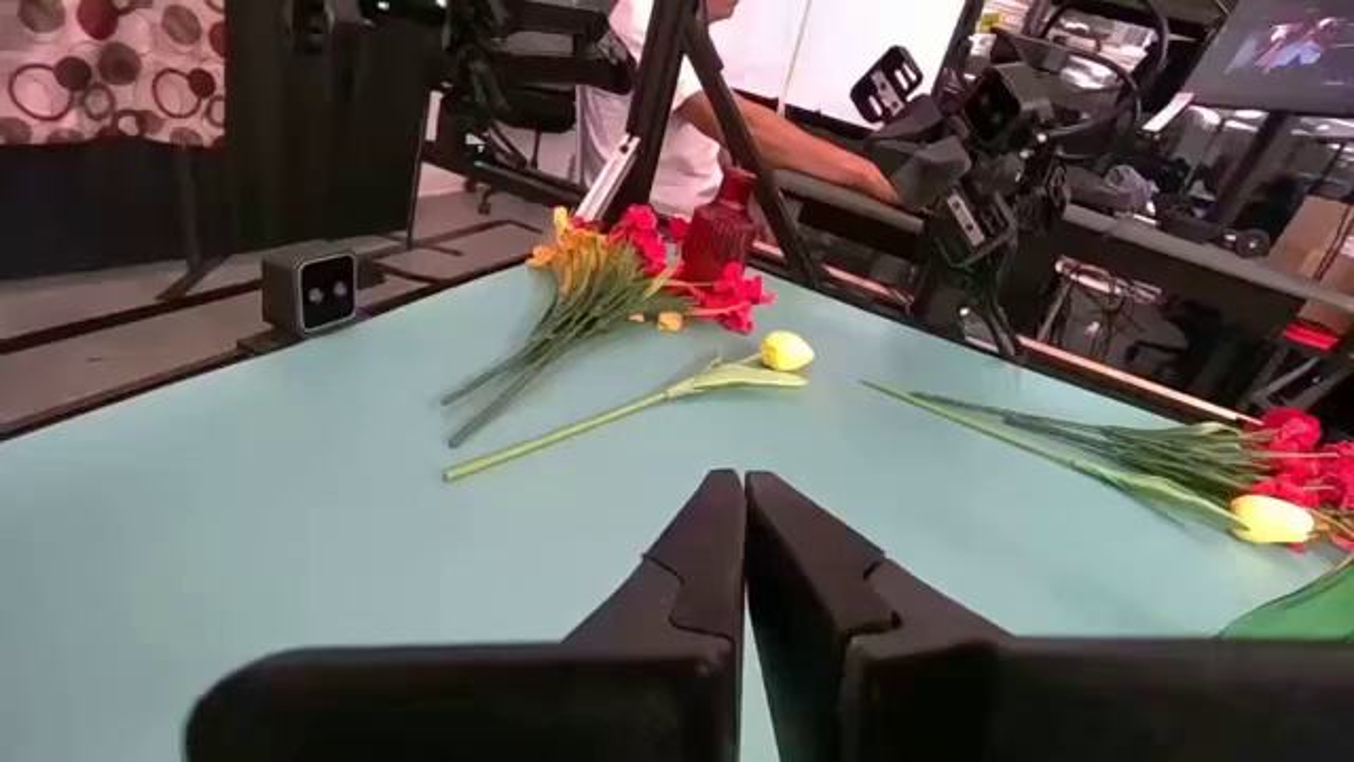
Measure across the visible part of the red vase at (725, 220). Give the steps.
Real size ≈ 10.3 cm
Endpoints: (705, 282), (742, 170)
Apparent size = √((742 − 705)² + (282 − 170)²) = 118 px
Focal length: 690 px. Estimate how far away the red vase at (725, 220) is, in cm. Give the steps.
Distance = focal length × real size ÷ apparent size = 690 × 10.3 ÷ 118 = 60.2 cm
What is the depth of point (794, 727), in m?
0.077
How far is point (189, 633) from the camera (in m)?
0.233
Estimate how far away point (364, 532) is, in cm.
29.3
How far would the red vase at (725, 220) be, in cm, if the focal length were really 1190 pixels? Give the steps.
Distance = focal length × real size ÷ apparent size = 1190 × 10.3 ÷ 118 = 103.9 cm
